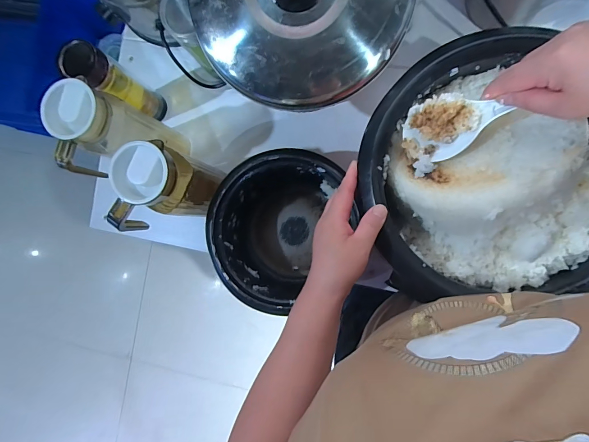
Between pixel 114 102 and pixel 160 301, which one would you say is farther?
pixel 160 301

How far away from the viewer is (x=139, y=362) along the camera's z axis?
1.456 m

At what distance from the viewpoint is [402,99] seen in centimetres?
36.3

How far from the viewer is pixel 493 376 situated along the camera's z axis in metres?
0.196

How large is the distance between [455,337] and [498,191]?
0.159 m

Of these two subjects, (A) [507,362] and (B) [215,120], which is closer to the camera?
(A) [507,362]

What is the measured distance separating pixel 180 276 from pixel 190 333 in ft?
0.903

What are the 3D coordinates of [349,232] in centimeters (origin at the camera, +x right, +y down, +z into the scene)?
(5.7, 1.2, 34.5)

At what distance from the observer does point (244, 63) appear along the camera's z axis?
15.09 inches

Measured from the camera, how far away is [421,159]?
0.358 metres

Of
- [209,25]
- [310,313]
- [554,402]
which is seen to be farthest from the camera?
[209,25]

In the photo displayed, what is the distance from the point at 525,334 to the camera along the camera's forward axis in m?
0.208

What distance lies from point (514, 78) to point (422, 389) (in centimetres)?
27.0

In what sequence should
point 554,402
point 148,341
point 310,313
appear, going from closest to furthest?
1. point 554,402
2. point 310,313
3. point 148,341

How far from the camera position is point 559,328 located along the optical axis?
199 millimetres

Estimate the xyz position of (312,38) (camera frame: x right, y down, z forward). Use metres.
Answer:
(0.020, -0.202, 0.365)

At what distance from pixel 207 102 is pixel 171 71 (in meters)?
0.094

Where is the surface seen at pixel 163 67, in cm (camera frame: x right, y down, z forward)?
(-25.5, -29.7, 64.0)

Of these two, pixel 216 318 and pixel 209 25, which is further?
pixel 216 318

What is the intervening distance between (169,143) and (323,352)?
16.45 inches

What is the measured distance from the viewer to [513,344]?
0.674 feet

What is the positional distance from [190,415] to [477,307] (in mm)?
1569

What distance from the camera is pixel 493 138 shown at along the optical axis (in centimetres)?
34.9
